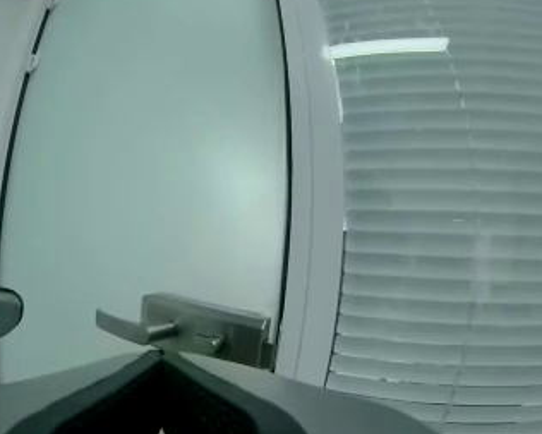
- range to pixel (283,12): 32 cm.
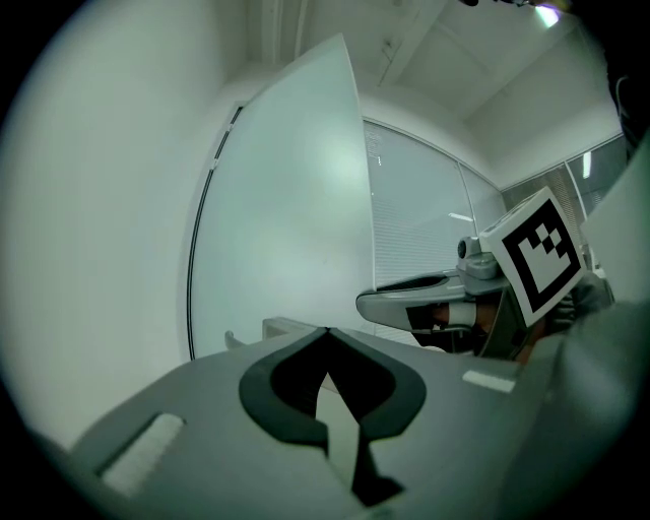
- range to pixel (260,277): 69 cm.
